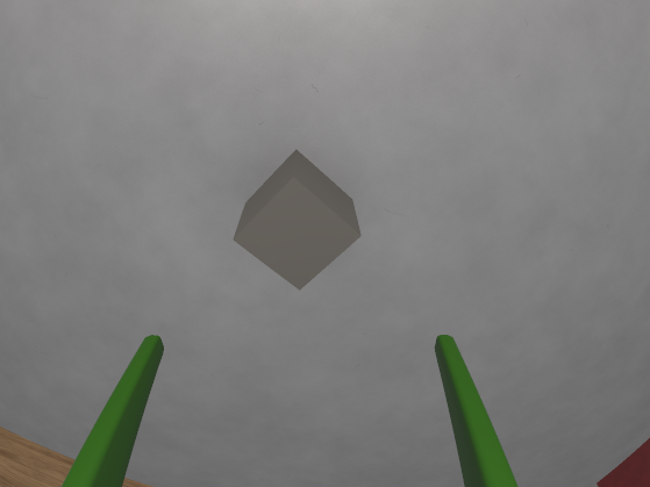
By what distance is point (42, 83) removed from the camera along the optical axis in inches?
8.12

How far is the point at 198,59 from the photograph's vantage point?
0.210m

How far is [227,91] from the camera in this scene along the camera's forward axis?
0.220 meters

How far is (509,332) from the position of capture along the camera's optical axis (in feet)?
1.063

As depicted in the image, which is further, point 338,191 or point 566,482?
point 566,482

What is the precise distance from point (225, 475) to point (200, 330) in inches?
9.74

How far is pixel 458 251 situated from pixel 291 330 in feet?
0.459

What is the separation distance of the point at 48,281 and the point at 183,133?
182mm

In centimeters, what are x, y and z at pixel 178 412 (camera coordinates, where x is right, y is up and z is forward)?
(-14.5, -16.9, 36.3)

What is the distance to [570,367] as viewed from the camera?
357mm

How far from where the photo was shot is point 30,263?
0.273 meters

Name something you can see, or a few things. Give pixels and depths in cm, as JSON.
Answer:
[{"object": "block", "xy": [298, 221], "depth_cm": 21.0}]

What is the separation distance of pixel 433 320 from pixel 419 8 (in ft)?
0.740

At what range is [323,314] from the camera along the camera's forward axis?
0.304 meters

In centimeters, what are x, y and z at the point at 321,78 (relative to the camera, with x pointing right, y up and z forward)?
(-0.2, 9.4, 21.9)

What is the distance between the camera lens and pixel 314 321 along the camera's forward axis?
30.7cm
